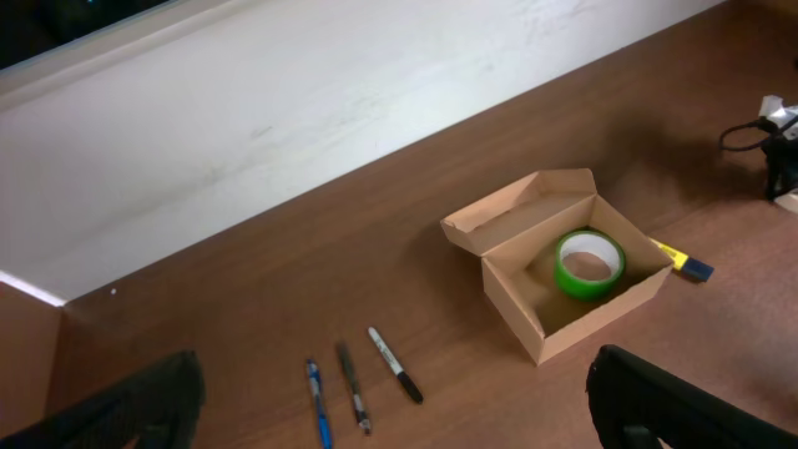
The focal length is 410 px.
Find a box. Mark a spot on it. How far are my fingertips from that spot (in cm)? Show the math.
Where the fingertips would meet: pixel (395, 368), depth ≈ 9.5 cm
Box: pixel (508, 228), depth ≈ 59.6 cm
Ahead = object depth - fingertip depth = 59.6 - 9.5 = 50.1 cm
Right of the fingertips ≈ 16.0 cm
Down from the fingertips ≈ -2.8 cm
Distance = √(ahead² + right² + down²) = √(50.1² + 16.0² + (-2.8)²) = 52.7 cm
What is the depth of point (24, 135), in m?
0.565
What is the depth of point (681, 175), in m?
0.672
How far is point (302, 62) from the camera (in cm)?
64.7
